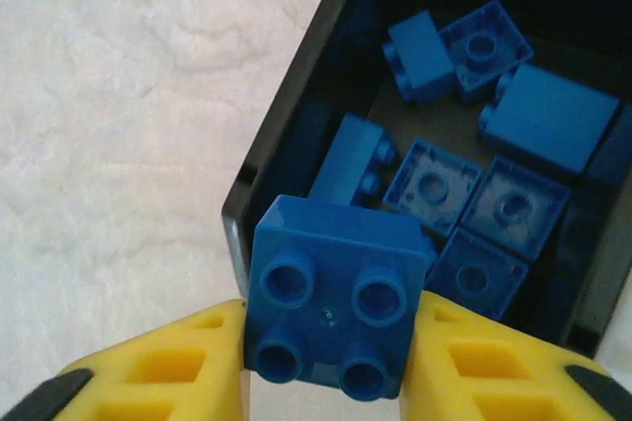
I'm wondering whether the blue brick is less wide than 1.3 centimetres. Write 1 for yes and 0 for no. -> 0
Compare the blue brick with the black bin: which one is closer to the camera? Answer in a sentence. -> Of the blue brick and the black bin, the camera is closer to the blue brick.
